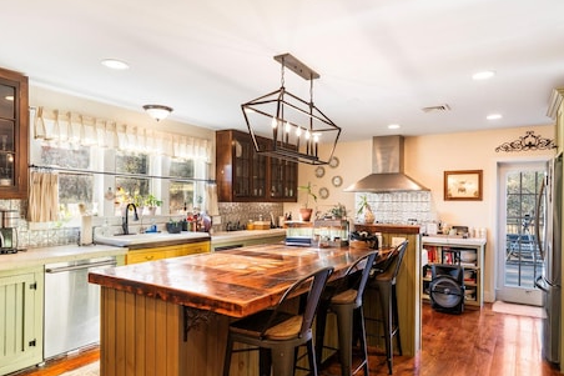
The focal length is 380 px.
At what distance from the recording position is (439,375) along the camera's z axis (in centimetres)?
303

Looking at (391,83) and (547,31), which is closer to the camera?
(547,31)

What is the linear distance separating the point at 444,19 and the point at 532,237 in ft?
14.2

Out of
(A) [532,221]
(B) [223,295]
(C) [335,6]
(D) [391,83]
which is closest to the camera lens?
(B) [223,295]

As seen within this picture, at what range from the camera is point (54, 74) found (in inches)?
135

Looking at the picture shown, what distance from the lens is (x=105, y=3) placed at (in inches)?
85.8

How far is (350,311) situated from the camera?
2379mm

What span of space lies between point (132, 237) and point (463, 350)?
3576 millimetres

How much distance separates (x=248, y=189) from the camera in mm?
5979

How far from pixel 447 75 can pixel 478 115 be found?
1.72m

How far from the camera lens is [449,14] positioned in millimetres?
2177

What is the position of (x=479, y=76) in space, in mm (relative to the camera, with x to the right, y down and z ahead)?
(1692, -943, 3209)

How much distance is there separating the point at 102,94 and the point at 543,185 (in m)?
4.51

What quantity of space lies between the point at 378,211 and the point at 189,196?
122 inches

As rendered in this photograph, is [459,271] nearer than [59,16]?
No

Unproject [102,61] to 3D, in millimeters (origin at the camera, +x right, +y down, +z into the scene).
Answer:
(-1404, -986, 3090)

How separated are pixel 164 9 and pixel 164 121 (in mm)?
2972

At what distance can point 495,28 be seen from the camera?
233 cm

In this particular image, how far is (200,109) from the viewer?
456cm

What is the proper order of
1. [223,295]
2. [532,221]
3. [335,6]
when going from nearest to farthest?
[223,295] < [335,6] < [532,221]

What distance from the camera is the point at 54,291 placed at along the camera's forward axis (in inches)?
130

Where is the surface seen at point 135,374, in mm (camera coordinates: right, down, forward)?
(-780, 996, 2021)

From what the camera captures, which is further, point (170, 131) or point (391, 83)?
point (170, 131)
